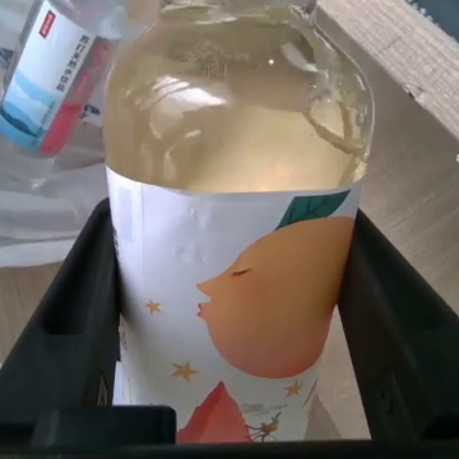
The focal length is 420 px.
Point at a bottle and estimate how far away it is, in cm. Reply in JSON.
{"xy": [239, 106], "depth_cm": 7.7}
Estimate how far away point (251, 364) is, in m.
0.099
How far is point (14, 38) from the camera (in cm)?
29.2
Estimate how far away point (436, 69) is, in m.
0.173
